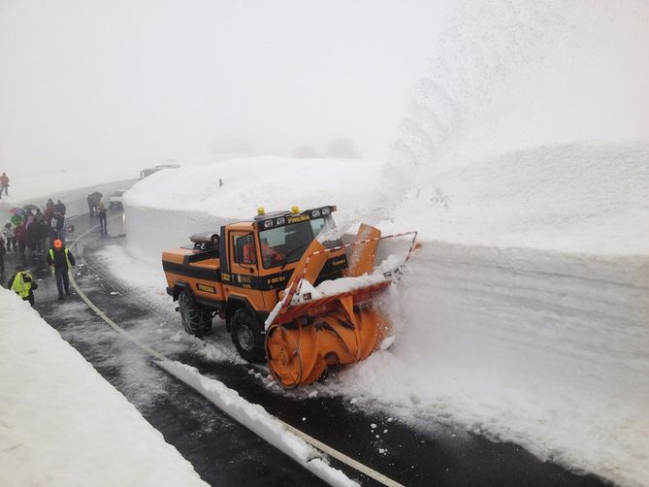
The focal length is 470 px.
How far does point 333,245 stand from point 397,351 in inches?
81.8

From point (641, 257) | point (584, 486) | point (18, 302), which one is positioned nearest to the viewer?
point (584, 486)

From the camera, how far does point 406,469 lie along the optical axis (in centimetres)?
514

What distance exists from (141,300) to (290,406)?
7592 mm

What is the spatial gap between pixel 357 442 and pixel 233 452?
149 centimetres

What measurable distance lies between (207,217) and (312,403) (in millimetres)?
9784

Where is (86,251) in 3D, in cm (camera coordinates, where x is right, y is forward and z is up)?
(-1018, 2023, -36)

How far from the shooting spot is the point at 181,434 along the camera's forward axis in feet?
20.1

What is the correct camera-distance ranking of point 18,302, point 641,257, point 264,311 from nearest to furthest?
point 641,257, point 264,311, point 18,302

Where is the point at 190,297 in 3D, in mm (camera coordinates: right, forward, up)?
(-2675, 9440, -1078)

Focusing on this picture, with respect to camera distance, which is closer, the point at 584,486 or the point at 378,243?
the point at 584,486

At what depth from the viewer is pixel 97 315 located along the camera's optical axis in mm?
11514

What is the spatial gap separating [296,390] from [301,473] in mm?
1926

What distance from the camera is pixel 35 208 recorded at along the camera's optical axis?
22094mm

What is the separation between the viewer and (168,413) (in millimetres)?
6670

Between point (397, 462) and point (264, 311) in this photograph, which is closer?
point (397, 462)

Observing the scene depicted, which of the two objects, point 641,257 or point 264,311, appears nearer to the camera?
point 641,257

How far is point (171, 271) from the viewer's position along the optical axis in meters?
10.1

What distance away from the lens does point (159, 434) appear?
453 cm

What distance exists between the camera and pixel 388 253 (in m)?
8.88

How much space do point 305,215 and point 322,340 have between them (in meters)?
2.15

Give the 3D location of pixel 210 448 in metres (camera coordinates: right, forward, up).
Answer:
(-1.39, 5.75, -2.50)

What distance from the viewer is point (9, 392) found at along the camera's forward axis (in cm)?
493
